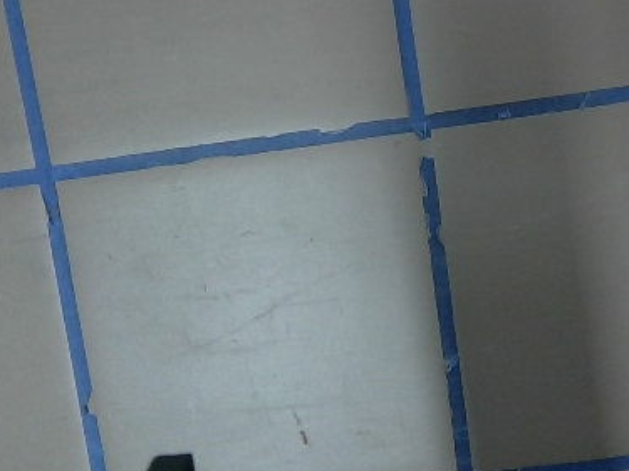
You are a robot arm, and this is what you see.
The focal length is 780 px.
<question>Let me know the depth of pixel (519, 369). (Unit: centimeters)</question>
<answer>Around 50.6 cm.</answer>
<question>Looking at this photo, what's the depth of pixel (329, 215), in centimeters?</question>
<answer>Around 49.8 cm.</answer>
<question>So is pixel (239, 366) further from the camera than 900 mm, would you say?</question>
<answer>No.</answer>
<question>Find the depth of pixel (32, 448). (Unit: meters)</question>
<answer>Around 0.541 m.</answer>
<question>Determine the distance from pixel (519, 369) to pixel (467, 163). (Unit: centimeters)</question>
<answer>Around 14.0 cm.</answer>
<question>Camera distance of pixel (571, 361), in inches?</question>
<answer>Around 19.8 in.</answer>
